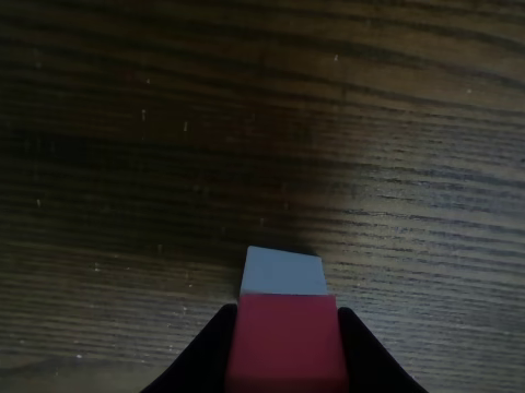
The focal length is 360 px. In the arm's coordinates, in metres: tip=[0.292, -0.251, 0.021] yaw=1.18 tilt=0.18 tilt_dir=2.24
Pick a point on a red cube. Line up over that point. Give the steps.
Red cube: at (286, 355)
Spot straight below the gripper: (280, 271)
Offset right in the image: about 0.000 m
Offset up in the image: about 0.011 m, after correcting for the viewing angle (in raw pixels, the point is below the landing spot)
Image right, in the arm's axes = (cos(yaw), sin(yaw)) = (cos(1.18), sin(1.18)) = (0.381, 0.925)
Image up, in the arm's axes = (-sin(yaw), cos(yaw)) = (-0.925, 0.381)
Move = offset right * image right + offset up * image up = 0.000 * (0.381, 0.925) + 0.011 * (-0.925, 0.381) = (-0.010, 0.004) m
New position = tip + move = (0.292, -0.251) + (-0.010, 0.004) = (0.282, -0.247) m
Distance to move = sqrt((-0.010)^2 + 0.004^2) = 0.011 m
Lined up already (within 0.02 m)? 0.011 < 0.02, so yes
